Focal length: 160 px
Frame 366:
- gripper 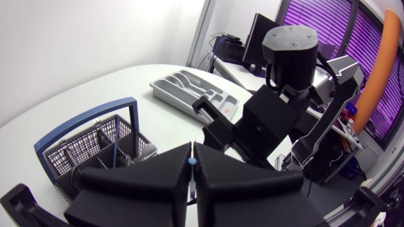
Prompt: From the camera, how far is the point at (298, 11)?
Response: 1641 mm

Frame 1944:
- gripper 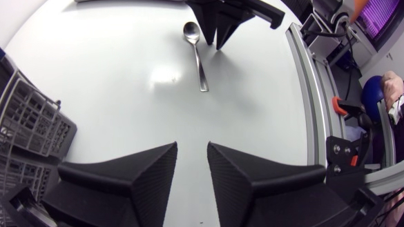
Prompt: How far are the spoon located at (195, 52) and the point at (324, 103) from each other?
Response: 226 mm

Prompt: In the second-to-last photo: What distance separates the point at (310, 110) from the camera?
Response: 1180 mm

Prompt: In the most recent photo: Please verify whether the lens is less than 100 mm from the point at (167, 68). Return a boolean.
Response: false

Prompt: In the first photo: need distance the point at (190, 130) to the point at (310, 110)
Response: 1205 mm

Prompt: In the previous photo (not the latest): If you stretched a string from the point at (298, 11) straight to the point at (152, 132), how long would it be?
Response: 2544 mm

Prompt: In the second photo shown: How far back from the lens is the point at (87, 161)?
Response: 140 mm

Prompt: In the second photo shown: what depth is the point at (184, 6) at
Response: 279 mm

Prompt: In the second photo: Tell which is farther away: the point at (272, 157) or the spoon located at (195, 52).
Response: the spoon located at (195, 52)

